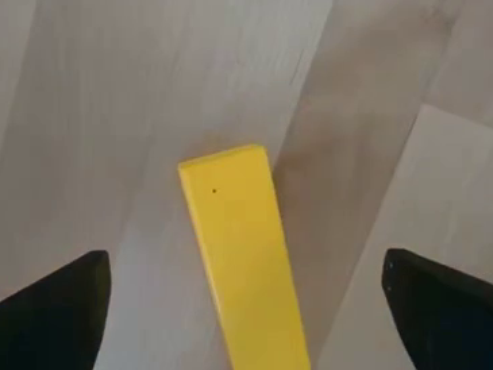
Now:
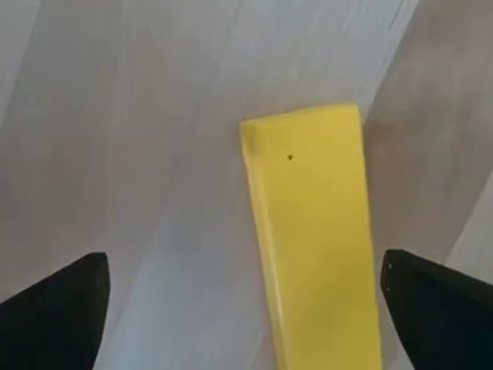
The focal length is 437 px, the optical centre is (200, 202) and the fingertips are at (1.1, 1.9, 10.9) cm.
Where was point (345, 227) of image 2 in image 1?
[264, 241]
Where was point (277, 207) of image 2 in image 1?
[209, 228]
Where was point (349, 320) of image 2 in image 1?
[275, 312]
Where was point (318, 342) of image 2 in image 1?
[252, 330]
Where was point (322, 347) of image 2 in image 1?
[256, 334]
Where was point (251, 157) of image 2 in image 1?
[186, 190]
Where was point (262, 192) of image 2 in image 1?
[196, 217]
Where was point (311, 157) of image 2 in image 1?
[230, 190]
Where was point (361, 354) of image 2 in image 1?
[288, 338]
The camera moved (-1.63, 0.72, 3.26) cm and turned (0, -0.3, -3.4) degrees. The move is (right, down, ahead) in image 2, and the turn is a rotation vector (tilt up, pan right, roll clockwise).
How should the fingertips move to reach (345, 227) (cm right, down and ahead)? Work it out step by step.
In image 1: (264, 241)
Lens distortion: small
Corrected for the turn = (264, 241) rotated by (0, 0.3, 3.4) degrees = (264, 245)
Disparity in x = 264 - 345 = -81 px
Pixels from centre = 264 - 200 = 64 px
Depth = (focal length * move right - pixels from centre * move ahead) / disparity = (437 * (-1.63) - 64 * 3.26) / (-81) = (-712.31 - 208.64) / (-81) = -920.95 / (-81) = 11.4 cm
Right of the camera = (x - centre x) * depth / focal length = (345 - 200) * 11.4 / 437 = 3.8 cm
Down from the camera = (y - centre y) * depth / focal length = (227 - 202) * 11.4 / 437 = 0.7 cm
From the fingertips = (right, down, depth) - fingertips = (3.8, 0.7, 11.4) - (1.1, 1.9, 10.9) = (2.7, -1.2, 0.5) cm
Is that point where the fingertips would close? maybe
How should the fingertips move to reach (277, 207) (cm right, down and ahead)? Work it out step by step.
In image 1: (209, 228)
Lens distortion: small
Corrected for the turn = (209, 228) rotated by (0, 0.3, 3.4) degrees = (210, 229)
Disparity in x = 210 - 277 = -67 px
Pixels from centre = 210 - 200 = 10 px
Depth = (focal length * move right - pixels from centre * move ahead) / disparity = (437 * (-1.63) - 10 * 3.26) / (-67) = (-712.31 - 32.6) / (-67) = -744.91 / (-67) = 11.1 cm
Right of the camera = (x - centre x) * depth / focal length = (277 - 200) * 11.1 / 437 = 2.0 cm
Down from the camera = (y - centre y) * depth / focal length = (207 - 202) * 11.1 / 437 = 0.1 cm
From the fingertips = (right, down, depth) - fingertips = (2.0, 0.1, 11.1) - (1.1, 1.9, 10.9) = (0.9, -1.8, 0.2) cm
Is that point where the fingertips would close? maybe
